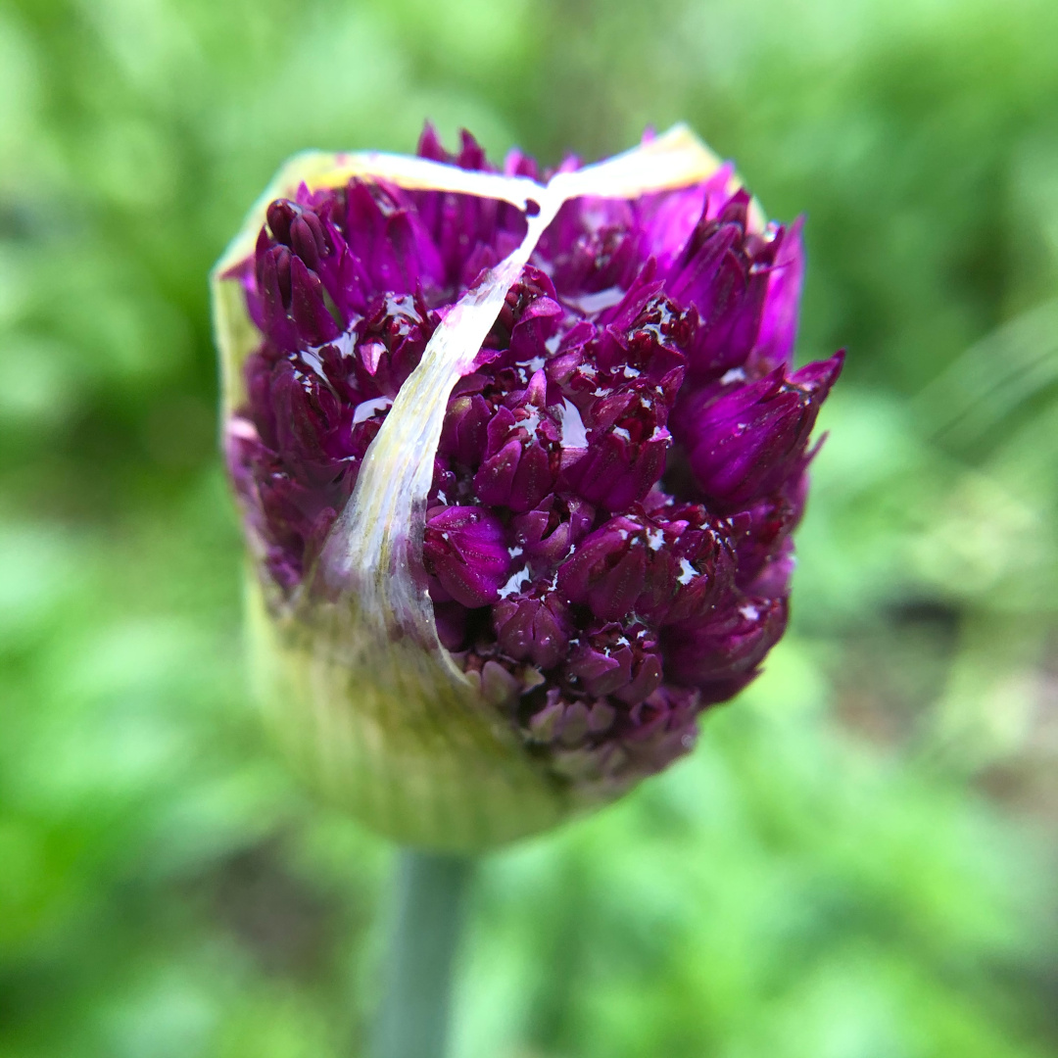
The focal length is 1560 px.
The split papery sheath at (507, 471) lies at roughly 8.5 centimeters from the camera.
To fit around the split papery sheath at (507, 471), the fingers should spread 3.3 centimeters.
